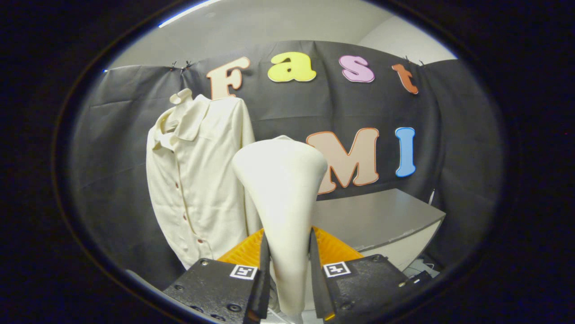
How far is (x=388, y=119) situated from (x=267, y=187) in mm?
767

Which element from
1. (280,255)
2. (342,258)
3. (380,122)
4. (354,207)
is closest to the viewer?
(342,258)

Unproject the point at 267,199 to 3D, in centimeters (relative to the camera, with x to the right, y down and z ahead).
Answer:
(-2.0, 3.0, 11.9)

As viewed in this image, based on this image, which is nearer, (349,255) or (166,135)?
(349,255)

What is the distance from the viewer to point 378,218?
34.0cm

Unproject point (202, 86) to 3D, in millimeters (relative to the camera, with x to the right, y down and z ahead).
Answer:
(-509, -538, 602)

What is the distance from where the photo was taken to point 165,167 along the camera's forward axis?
0.985 feet

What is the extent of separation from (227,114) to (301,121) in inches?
15.61

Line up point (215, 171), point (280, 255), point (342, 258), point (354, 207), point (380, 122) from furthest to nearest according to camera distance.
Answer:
point (380, 122) > point (354, 207) > point (215, 171) > point (280, 255) > point (342, 258)

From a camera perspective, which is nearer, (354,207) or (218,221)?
(218,221)

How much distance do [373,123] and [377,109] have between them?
0.323ft

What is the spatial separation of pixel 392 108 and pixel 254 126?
2.376 ft

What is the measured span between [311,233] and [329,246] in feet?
0.087

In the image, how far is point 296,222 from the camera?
0.371 ft

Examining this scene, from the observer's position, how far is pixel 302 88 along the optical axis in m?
0.596

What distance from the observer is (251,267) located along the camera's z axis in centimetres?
6.6

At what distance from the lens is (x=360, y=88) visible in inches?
22.81

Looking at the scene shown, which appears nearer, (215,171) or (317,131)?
(215,171)

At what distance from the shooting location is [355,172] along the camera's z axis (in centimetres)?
64.7

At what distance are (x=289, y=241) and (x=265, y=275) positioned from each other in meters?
0.046

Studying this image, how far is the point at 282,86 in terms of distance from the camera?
1.959 feet

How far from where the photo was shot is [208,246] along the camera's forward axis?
0.968 feet

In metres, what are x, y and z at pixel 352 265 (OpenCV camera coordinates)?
(0.035, 0.064, 0.061)
